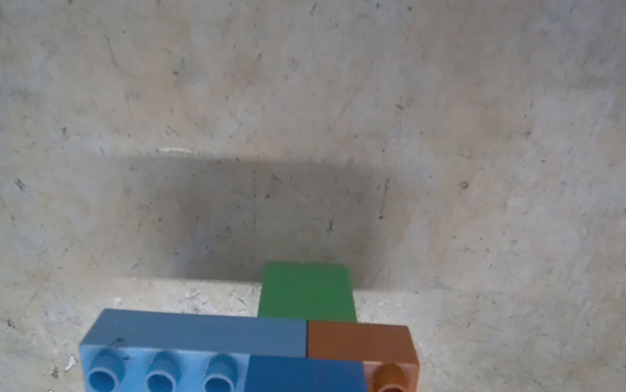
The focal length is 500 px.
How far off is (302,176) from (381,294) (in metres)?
0.054

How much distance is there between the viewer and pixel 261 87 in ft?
0.573

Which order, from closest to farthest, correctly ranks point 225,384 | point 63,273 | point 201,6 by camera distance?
1. point 225,384
2. point 201,6
3. point 63,273

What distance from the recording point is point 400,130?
179 mm

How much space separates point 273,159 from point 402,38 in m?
0.057

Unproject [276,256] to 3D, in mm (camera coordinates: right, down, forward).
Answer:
(-14, 23, 190)

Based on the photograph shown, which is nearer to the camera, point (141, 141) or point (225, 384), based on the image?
point (225, 384)

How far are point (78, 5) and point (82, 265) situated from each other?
0.086 metres

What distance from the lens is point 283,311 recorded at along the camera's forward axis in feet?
0.524

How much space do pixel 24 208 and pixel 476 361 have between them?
0.186 meters

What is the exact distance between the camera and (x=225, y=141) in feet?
0.588

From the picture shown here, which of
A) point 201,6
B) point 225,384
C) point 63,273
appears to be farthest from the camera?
point 63,273

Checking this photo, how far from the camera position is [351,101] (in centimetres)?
17.6

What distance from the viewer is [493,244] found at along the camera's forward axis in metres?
0.190

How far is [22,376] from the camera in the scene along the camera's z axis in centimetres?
20.4

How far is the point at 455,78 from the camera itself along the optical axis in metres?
0.174

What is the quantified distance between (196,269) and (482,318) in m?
0.115

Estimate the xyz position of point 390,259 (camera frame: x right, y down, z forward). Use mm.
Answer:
(29, 24, 191)

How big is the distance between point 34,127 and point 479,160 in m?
0.157

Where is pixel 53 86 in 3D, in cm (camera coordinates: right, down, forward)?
(-8.9, -3.4, 17.4)

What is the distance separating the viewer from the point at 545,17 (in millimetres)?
170

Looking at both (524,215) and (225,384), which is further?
(524,215)
